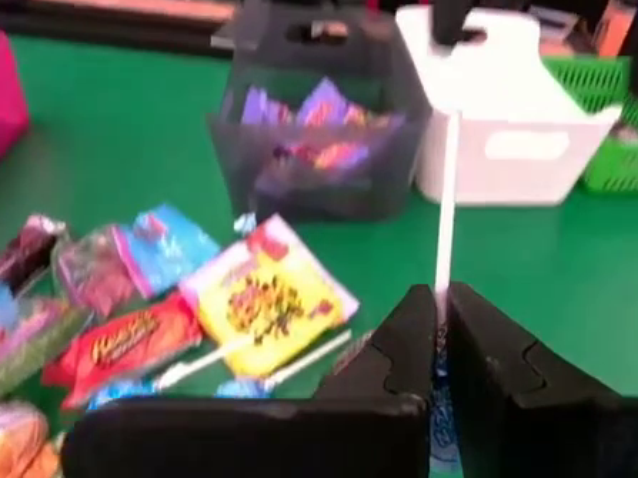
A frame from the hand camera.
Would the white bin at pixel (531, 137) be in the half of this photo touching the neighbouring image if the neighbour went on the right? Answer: yes
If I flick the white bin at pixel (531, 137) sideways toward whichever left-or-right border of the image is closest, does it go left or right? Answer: right
